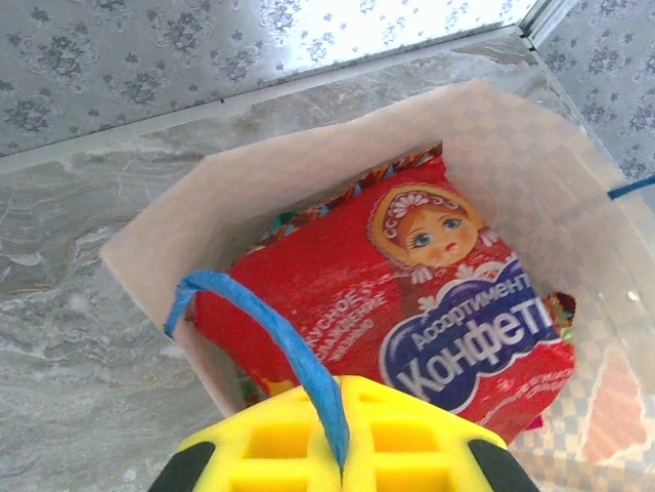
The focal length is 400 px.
Input: distance the spot at pixel (408, 44) and the spot at pixel (453, 438)
(in centimeters)
Output: About 64.9 cm
Input: Which has the larger depth value, the spot at pixel (67, 313) or the spot at pixel (368, 32)?
Output: The spot at pixel (368, 32)
Input: Could you tell me how far apart the spot at pixel (368, 32) and the spot at pixel (582, 287) really are (centimeters)?
Output: About 44.0 cm
Input: Along the viewing direction, how far away is the spot at pixel (38, 279) (centimeters)?
Output: About 40.0 cm
Input: Is the spot at pixel (408, 44) nearer to the point the photo was taken from than the spot at pixel (453, 438)? Answer yes or no.
Output: No
Input: Along the viewing direction, how far away is the spot at pixel (582, 287) (centimeters)?
Output: About 26.5 cm
